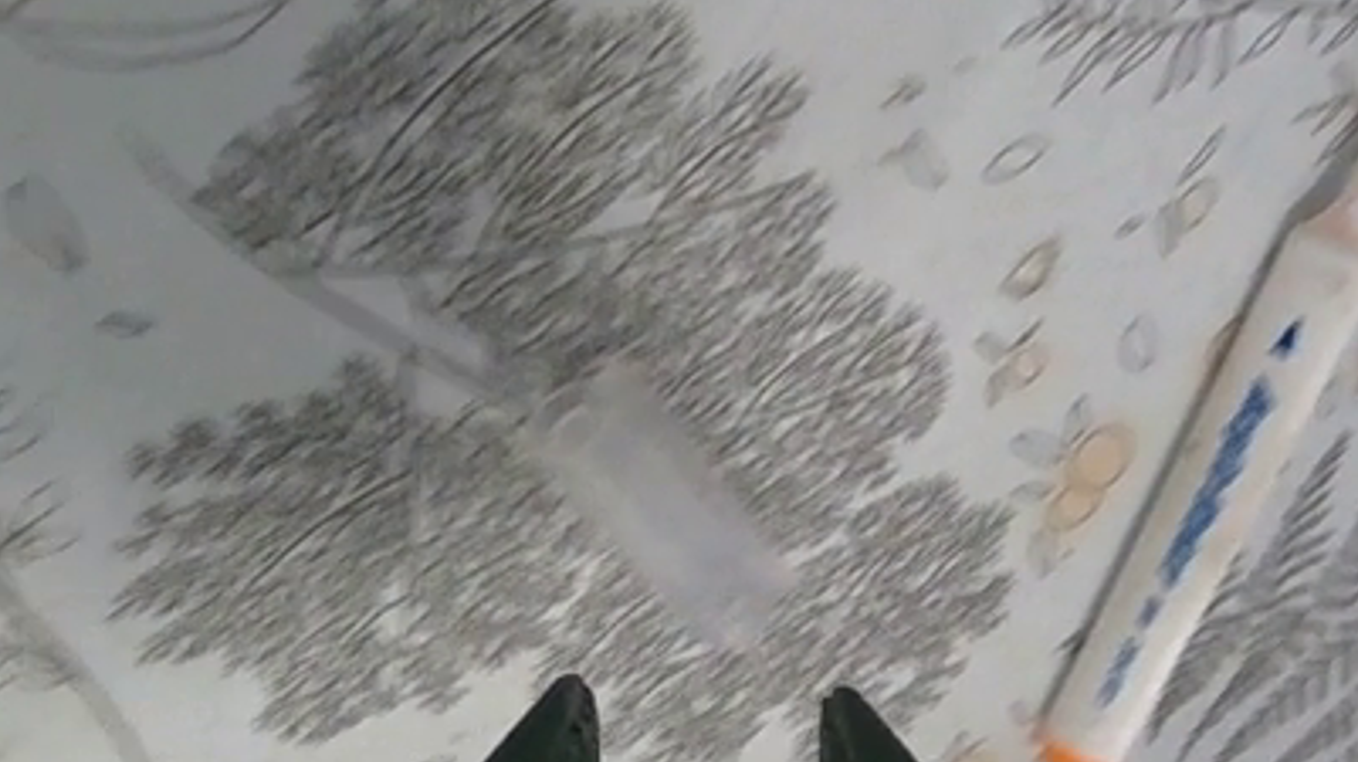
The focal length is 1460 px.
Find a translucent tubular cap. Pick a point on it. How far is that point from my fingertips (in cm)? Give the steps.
Where the fingertips would meet: at (713, 710), depth ≈ 14.9 cm
Translucent tubular cap: at (614, 445), depth ≈ 16.3 cm
Forward = object depth − fingertip depth = 16.3 − 14.9 = 1.4 cm
Right of the fingertips ≈ -1.1 cm
Down from the fingertips ≈ -2.8 cm
Straight-line distance = √(forward² + right² + down²) = √(1.4² + (-1.1)² + (-2.8)²) = 3.3 cm
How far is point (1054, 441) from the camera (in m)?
0.194
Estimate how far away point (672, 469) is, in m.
0.168
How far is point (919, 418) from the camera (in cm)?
18.1
